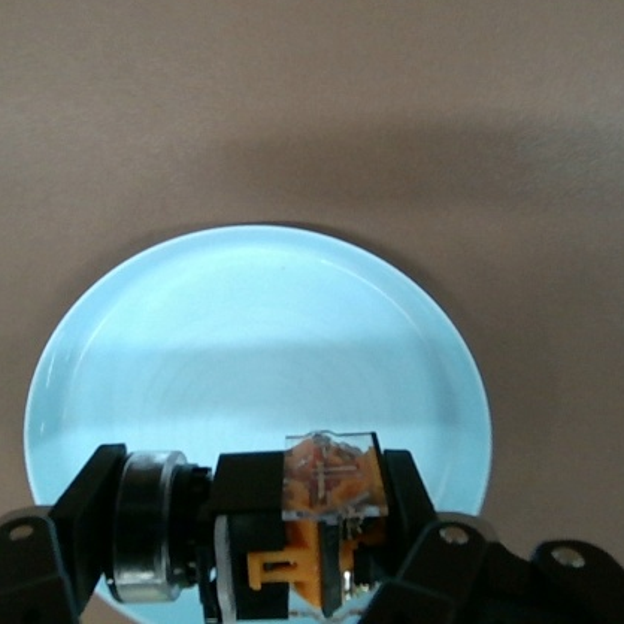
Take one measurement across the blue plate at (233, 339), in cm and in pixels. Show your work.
Real span ≈ 16.9 cm
Edge pixels: (39, 361), (477, 372)
Span in pixels = √((477 - 39)² + (372 - 361)²) = 438 px
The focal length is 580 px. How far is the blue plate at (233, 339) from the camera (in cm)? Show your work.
Depth = focal length × real span / span in pixels = 580 × 16.9 / 438 = 22.4 cm
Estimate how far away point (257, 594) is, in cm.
12.6
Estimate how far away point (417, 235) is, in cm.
23.0
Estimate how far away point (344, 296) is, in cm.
22.7
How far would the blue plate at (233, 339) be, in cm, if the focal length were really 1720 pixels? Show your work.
Depth = focal length × real span / span in pixels = 1720 × 16.9 / 438 = 66.4 cm
